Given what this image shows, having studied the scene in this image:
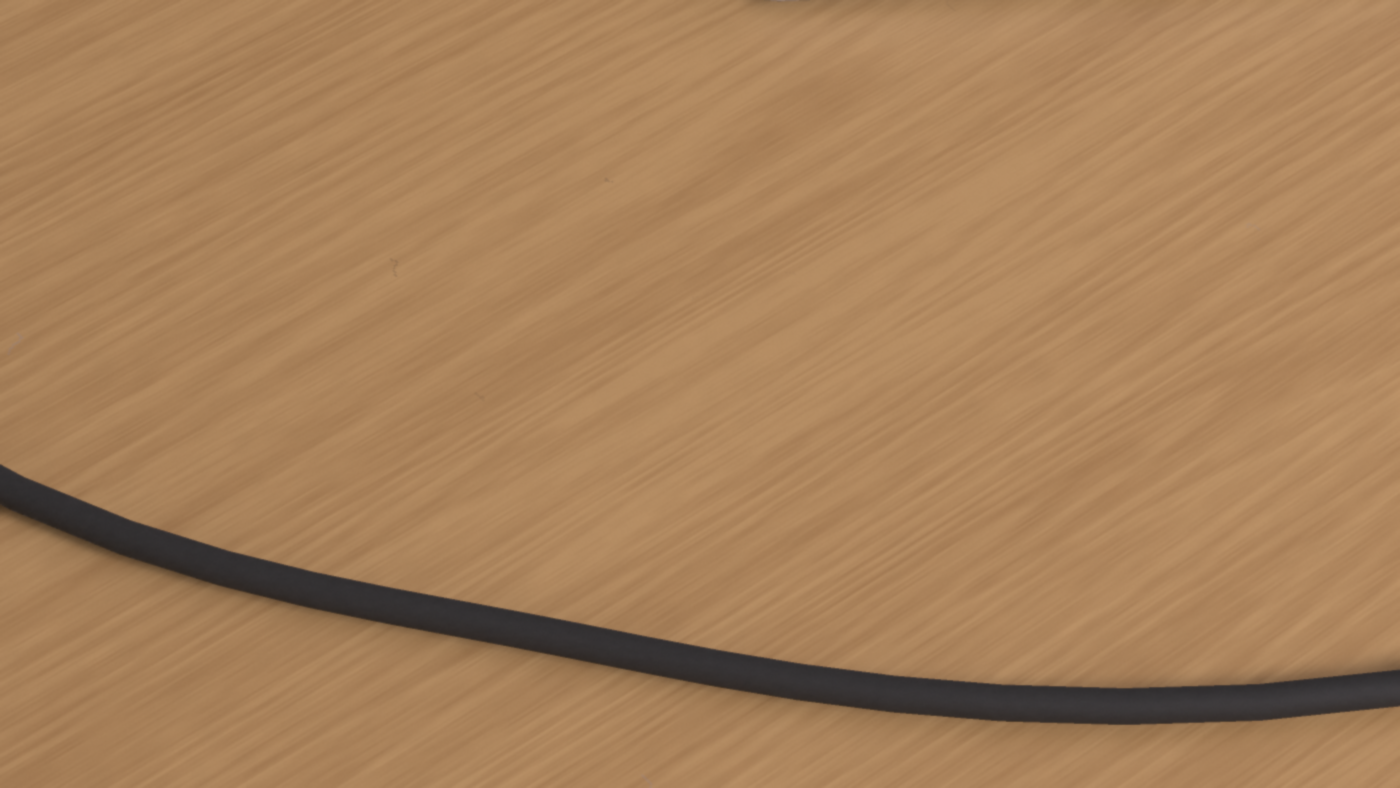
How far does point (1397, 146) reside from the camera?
2.001 feet

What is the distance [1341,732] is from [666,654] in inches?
3.47

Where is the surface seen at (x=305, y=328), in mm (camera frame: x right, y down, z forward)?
(-55, -9, 578)

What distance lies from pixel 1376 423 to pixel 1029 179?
64mm

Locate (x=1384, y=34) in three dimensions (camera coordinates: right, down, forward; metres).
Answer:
(0.103, -0.054, 0.625)

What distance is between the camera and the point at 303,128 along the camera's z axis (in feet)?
1.981

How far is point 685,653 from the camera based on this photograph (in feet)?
1.763

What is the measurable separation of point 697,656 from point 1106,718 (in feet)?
0.175

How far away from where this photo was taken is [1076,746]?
21.10 inches

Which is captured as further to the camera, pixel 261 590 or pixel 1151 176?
pixel 1151 176

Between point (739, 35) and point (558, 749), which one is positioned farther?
point (739, 35)

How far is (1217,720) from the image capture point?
21.15 inches

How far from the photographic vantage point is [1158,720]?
1.759 feet

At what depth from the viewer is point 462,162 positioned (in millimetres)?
600

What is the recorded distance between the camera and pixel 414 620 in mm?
541

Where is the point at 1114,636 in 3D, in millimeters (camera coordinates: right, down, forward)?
(55, 32, 548)

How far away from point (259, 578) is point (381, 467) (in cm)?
2.8

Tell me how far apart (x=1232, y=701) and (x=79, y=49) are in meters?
0.199

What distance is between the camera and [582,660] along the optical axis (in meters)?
0.540

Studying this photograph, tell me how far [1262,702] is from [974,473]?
5.4cm
